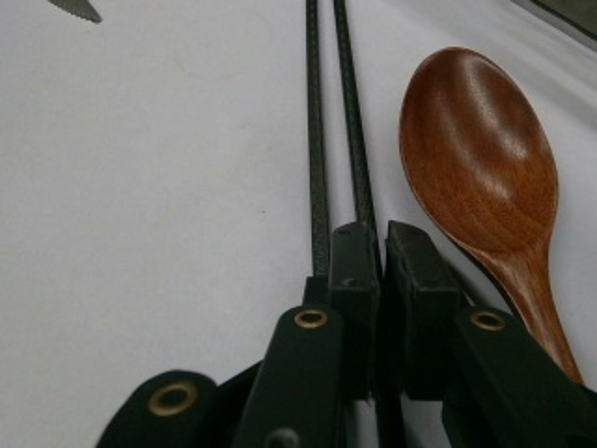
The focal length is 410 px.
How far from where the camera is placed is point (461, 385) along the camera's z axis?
64 mm

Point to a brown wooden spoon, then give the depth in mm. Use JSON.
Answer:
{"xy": [484, 152], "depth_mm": 105}

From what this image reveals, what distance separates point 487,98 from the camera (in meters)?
0.109

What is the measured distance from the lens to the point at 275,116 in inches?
5.54

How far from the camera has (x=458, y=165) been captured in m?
0.106

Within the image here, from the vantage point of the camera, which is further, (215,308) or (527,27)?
(527,27)

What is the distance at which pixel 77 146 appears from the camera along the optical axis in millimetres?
148

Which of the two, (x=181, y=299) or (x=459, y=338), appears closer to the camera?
(x=459, y=338)

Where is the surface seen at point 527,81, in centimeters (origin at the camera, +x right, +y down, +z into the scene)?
(7.8, -4.9, 13.2)

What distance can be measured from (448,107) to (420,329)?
0.225ft

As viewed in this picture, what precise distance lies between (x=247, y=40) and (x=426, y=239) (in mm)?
110

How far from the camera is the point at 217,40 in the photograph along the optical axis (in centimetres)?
16.2

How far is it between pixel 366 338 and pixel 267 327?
4.3cm

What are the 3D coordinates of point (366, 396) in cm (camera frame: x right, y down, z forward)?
(1.3, 3.1, 7.3)

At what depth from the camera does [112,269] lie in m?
0.124

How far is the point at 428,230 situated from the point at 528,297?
2.8 centimetres

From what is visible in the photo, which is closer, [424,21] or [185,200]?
[185,200]

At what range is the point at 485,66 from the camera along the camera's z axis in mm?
113
